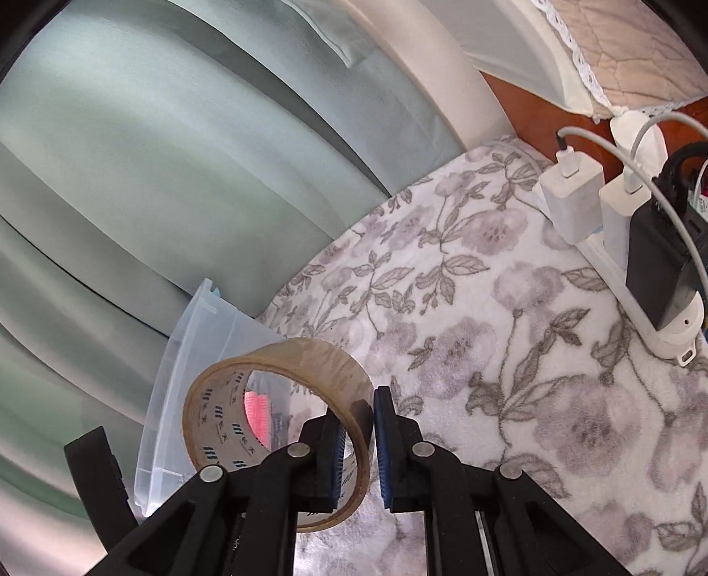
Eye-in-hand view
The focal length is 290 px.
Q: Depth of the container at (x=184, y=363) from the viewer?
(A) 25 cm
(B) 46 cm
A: (A) 25 cm
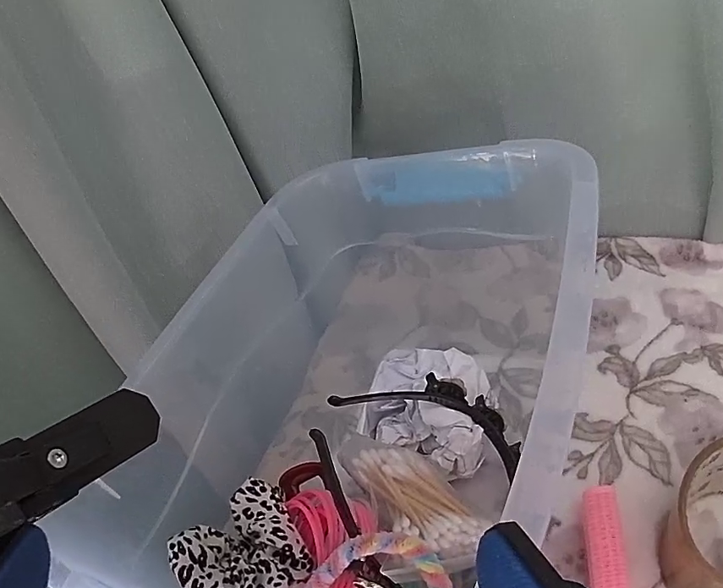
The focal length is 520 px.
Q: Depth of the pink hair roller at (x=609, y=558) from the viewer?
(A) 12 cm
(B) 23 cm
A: (B) 23 cm
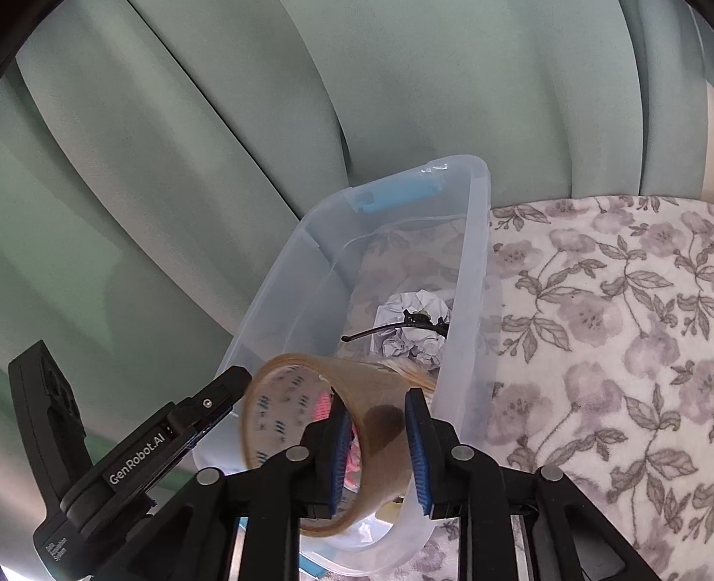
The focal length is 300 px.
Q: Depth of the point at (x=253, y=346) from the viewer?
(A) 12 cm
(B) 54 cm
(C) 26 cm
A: (C) 26 cm
